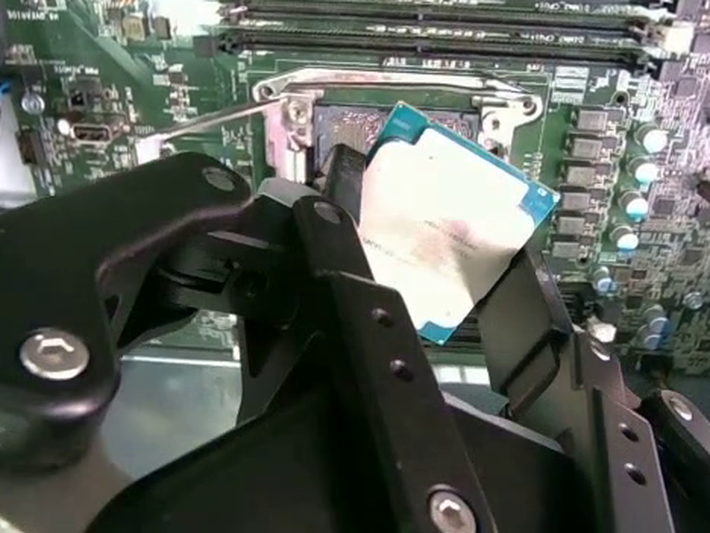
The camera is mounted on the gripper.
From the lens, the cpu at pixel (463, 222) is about 5.8 inches away.
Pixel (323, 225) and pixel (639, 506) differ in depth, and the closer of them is pixel (639, 506).
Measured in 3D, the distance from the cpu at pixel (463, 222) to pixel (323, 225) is 2.0 inches.
